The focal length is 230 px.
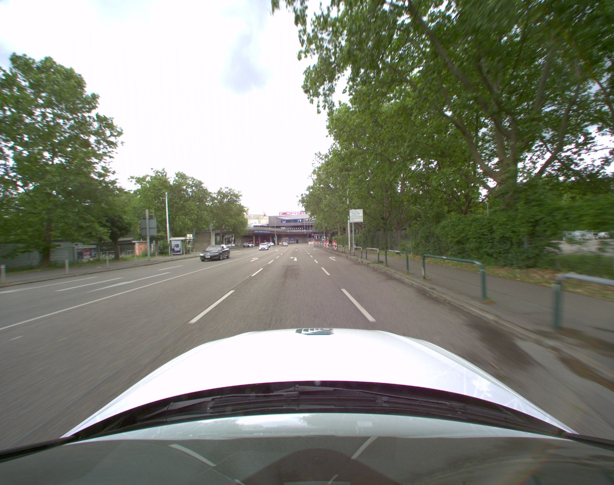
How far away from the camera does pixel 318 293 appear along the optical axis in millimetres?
6756

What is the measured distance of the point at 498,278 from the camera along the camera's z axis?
24.4 ft

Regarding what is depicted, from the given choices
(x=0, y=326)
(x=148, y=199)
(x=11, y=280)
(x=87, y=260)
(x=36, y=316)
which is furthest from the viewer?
(x=148, y=199)

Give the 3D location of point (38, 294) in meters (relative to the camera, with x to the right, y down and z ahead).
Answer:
(-9.17, 1.77, 7.71)

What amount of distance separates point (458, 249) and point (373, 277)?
18.4 feet

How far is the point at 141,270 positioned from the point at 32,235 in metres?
8.47

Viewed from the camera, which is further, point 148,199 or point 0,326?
point 148,199

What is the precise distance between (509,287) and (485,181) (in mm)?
5802

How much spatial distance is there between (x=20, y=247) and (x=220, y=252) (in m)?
12.5

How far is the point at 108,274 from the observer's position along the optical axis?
44.8ft

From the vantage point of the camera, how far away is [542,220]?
24.3 ft

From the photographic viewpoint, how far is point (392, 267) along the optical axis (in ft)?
38.7

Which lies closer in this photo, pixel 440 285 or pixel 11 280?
pixel 440 285

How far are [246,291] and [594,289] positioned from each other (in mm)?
8928

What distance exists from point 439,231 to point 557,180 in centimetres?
1408

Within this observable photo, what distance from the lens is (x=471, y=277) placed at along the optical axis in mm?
7889

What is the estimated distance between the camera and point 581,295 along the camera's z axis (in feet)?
16.7

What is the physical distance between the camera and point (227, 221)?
58.1 m

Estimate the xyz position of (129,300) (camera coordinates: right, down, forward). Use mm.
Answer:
(-4924, 1585, 6211)

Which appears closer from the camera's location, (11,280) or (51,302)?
(51,302)

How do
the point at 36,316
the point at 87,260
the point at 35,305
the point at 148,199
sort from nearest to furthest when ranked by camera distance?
the point at 36,316, the point at 35,305, the point at 87,260, the point at 148,199

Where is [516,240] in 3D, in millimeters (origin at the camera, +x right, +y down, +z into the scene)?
(7540, -14, 8449)

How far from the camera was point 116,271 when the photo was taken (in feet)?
49.5
